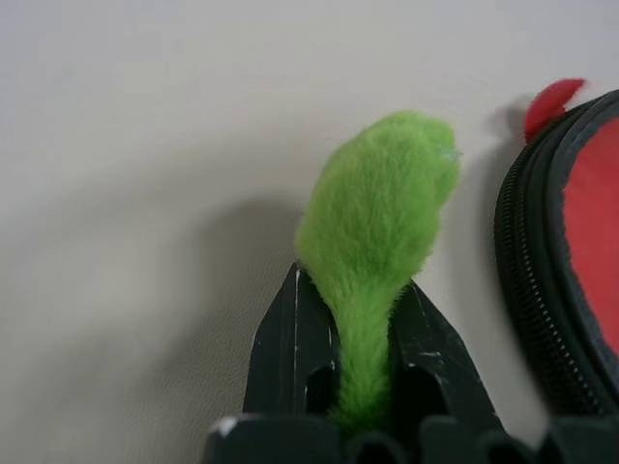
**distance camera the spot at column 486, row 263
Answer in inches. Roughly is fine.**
5 in.

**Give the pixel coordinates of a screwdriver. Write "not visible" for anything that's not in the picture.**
not visible

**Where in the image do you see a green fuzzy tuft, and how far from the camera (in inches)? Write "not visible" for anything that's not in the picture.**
column 377, row 222, 3 in

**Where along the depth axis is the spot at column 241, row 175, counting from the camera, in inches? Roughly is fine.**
5 in.

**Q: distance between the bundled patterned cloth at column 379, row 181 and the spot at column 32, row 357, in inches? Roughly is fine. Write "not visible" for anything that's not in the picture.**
not visible

